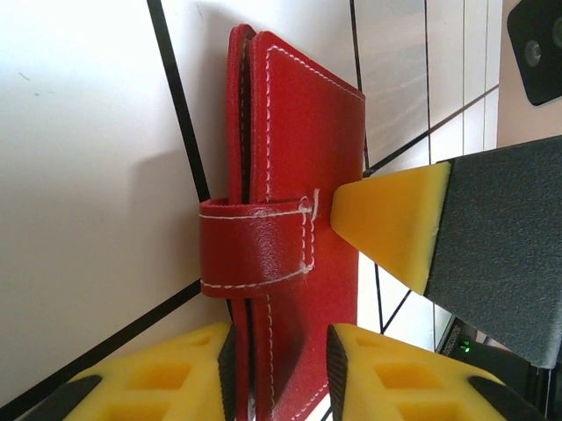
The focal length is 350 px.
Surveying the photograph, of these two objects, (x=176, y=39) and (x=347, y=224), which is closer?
(x=176, y=39)

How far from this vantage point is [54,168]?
6.8cm

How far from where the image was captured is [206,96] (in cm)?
9.5

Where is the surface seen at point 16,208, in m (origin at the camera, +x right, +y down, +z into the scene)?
(-0.049, -0.001, 0.064)

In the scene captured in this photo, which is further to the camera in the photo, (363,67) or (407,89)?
(407,89)

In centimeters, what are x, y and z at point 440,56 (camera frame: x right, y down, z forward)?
(11.6, -11.3, 24.9)

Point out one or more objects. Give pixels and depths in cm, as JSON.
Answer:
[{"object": "card holder", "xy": [299, 132], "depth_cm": 9.5}]

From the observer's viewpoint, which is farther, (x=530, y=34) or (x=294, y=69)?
(x=530, y=34)

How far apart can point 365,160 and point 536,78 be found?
0.076 meters

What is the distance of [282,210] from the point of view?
0.086 meters

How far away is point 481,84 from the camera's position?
36.5cm

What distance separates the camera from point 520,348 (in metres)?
0.077

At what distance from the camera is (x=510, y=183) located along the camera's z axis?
0.076 m

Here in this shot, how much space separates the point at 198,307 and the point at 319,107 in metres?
0.068

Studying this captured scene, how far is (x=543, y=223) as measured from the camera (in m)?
0.072

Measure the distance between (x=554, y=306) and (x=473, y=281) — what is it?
0.015m

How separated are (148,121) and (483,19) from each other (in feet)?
1.285

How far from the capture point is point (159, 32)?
0.082 m
